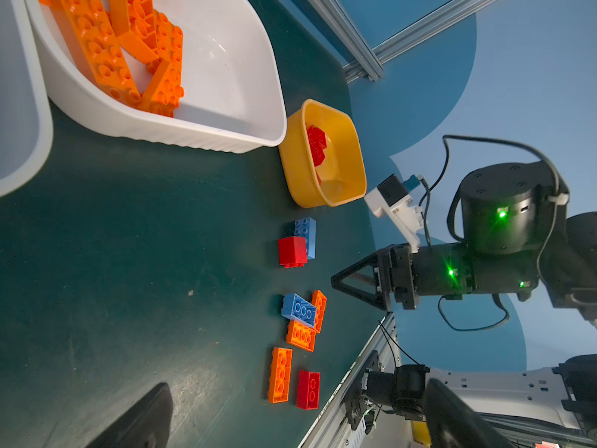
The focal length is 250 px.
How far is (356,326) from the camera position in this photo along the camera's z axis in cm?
56.7

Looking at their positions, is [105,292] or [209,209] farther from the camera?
[209,209]

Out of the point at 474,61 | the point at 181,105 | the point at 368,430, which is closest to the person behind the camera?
the point at 181,105

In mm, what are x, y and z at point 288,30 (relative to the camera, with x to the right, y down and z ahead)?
(-20, -356, 516)

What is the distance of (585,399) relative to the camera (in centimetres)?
34.2

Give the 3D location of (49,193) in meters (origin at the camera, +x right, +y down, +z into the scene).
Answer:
(-0.181, -0.020, 0.183)

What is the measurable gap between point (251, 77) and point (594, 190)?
0.755m

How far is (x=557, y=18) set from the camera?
56.5 centimetres

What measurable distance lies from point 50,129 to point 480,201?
0.991 ft

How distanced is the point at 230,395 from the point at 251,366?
0.039 m

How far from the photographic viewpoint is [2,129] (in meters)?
0.150

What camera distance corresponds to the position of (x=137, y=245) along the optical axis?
225 mm

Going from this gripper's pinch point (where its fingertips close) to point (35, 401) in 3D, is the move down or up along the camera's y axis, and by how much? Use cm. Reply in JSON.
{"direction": "down", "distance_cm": 5.4}

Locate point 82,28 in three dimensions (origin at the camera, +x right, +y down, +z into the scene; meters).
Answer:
(-0.161, -0.137, 0.195)

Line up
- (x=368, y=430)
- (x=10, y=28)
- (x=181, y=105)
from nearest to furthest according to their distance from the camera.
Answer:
(x=10, y=28)
(x=181, y=105)
(x=368, y=430)

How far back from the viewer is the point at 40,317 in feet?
0.548

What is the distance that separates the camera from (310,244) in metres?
0.407

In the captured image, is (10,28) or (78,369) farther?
(78,369)

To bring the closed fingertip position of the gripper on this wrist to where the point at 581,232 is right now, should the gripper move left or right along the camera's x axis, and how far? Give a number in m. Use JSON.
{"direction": "right", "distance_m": 0.225}

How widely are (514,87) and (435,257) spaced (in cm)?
59.8

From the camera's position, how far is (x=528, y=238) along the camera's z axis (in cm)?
21.2

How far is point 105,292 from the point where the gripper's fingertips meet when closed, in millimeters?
189

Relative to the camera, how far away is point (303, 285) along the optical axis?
16.54 inches

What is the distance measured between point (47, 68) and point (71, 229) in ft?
0.326

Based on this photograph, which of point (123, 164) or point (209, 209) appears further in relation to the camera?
point (209, 209)

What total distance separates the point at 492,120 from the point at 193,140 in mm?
716

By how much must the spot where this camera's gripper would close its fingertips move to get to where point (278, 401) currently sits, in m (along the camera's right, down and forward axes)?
(-0.027, 0.165, 0.228)
